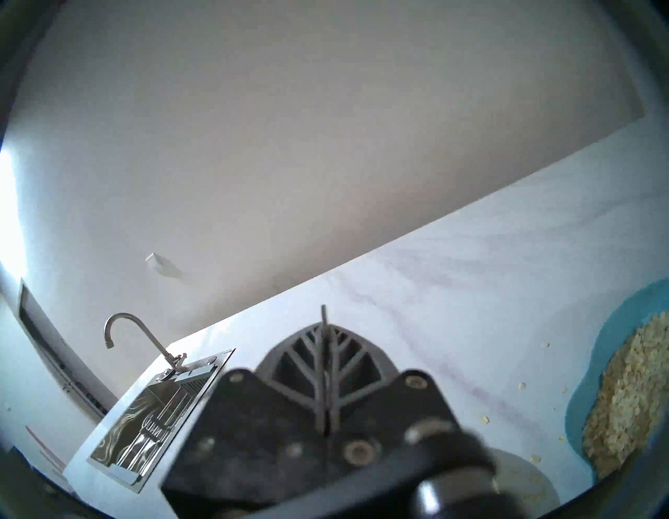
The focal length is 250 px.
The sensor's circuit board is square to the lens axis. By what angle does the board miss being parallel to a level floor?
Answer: about 73°
